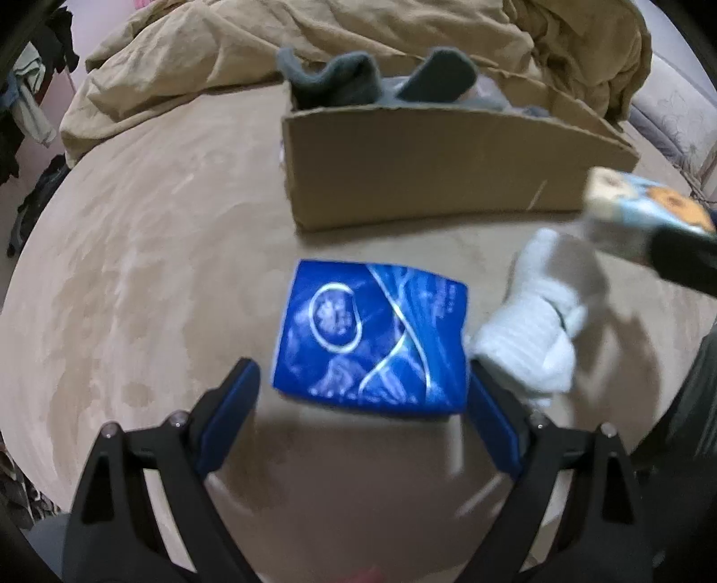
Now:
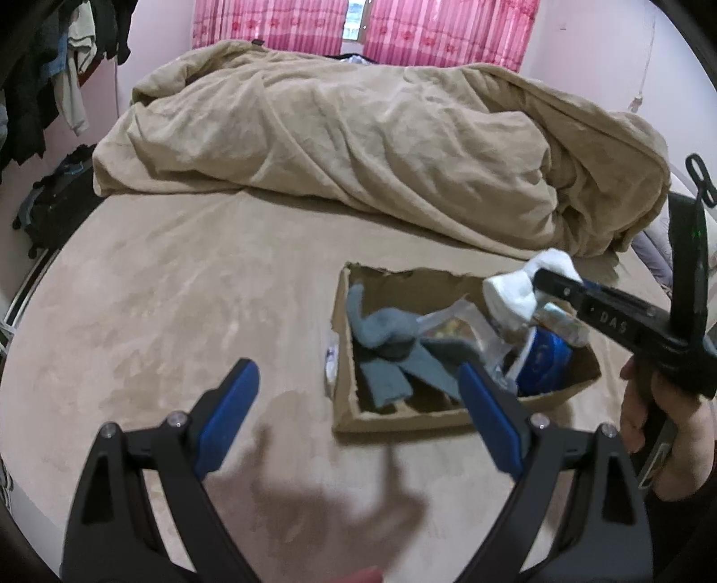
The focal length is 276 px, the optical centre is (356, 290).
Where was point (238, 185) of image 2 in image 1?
[197, 92]
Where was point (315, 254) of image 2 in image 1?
[276, 106]
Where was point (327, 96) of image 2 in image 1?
out of view
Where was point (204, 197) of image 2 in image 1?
[167, 113]
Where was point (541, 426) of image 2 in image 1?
on the gripper
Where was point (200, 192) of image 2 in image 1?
[163, 112]
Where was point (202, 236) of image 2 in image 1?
[164, 133]
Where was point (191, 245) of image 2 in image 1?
[152, 142]
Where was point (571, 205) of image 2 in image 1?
[551, 52]
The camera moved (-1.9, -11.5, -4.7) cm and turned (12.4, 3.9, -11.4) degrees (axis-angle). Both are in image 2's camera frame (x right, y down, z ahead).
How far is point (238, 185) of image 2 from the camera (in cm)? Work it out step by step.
In image 1: (197, 92)
Lens distortion: too large to triangulate
Depth ≈ 38.0 cm
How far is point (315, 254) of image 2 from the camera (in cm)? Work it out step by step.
In image 1: (276, 106)
Lens distortion: too large to triangulate
Depth ≈ 32.0 cm
